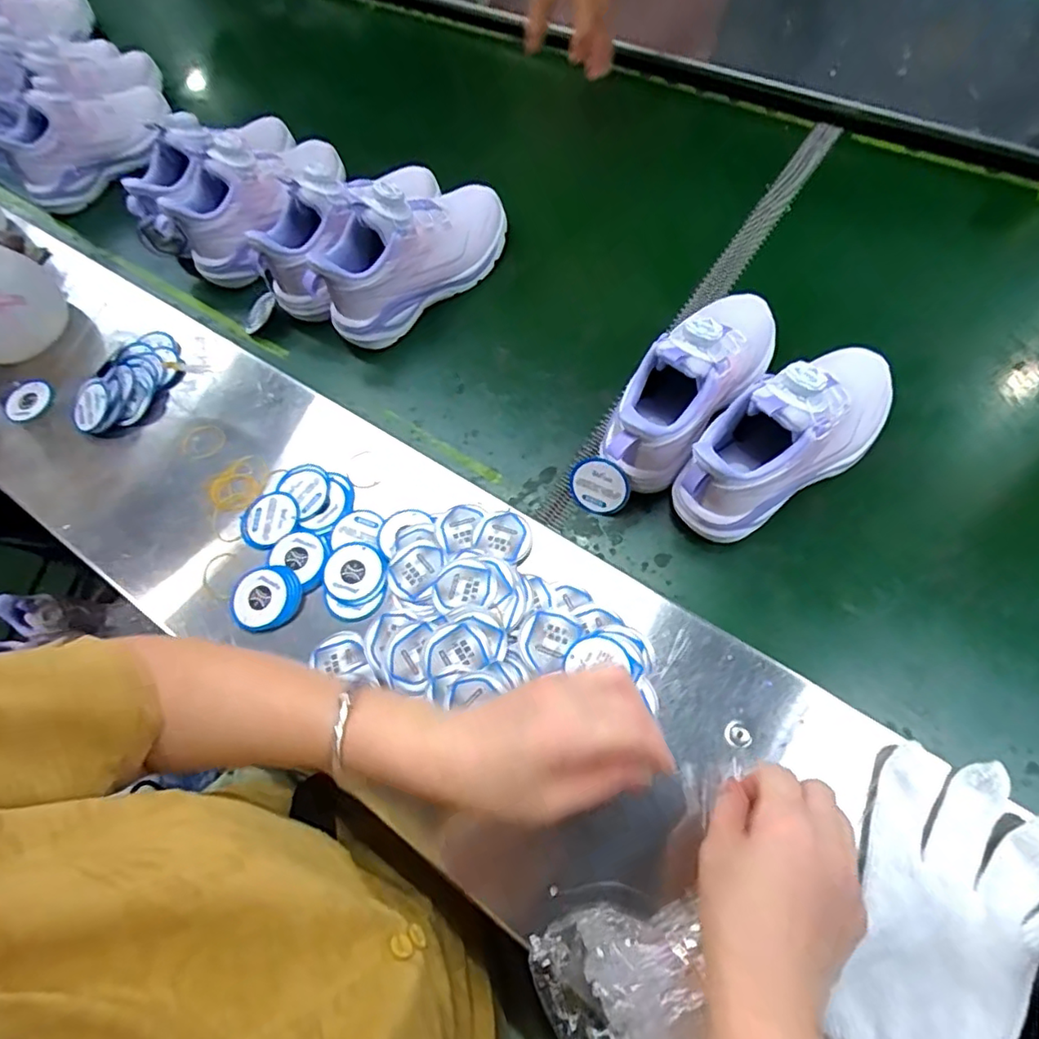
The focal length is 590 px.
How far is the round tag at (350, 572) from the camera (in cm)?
46.1
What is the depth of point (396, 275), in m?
0.519
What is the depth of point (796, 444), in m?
0.403
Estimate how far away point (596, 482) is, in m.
0.480
